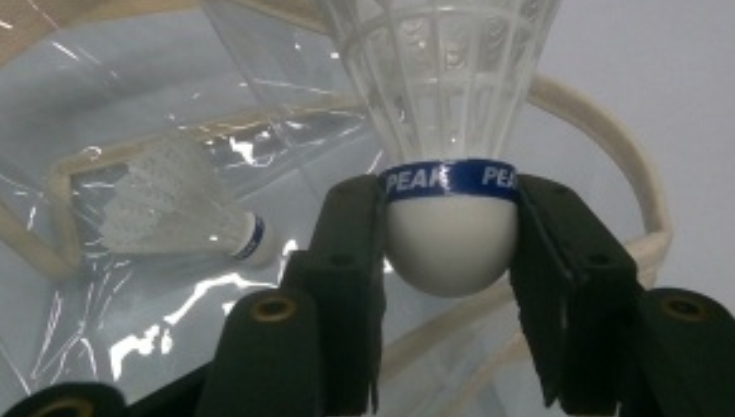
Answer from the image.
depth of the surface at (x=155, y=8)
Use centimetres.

Approximately 34.2 cm.

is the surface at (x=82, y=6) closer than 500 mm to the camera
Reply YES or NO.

YES

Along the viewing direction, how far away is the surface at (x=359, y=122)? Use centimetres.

33.9 cm from the camera.

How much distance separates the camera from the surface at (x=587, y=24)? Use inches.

15.3 in.

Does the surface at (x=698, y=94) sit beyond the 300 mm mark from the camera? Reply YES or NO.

YES

